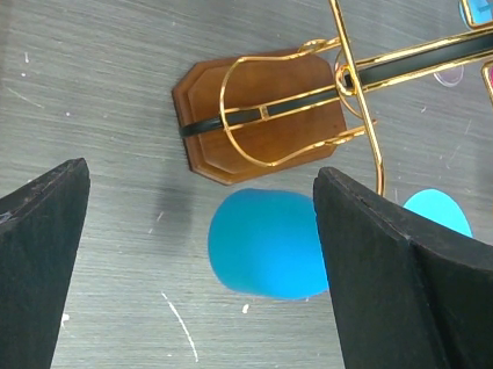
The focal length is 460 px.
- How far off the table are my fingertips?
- 31.6 cm
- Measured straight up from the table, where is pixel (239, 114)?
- 3.7 cm
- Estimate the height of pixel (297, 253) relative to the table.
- 19.5 cm
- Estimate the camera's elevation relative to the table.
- 45.4 cm
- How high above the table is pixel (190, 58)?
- 0.0 cm
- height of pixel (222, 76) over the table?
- 1.5 cm
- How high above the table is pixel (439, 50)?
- 28.0 cm
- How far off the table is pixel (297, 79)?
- 2.0 cm
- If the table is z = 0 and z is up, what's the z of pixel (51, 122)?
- 0.0 cm
